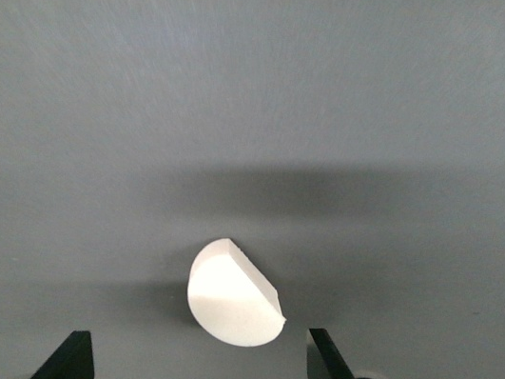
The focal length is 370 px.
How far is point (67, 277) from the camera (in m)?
0.240
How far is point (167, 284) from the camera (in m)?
0.240
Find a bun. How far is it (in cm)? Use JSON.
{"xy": [235, 293], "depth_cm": 20.3}
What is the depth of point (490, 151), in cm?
21.6
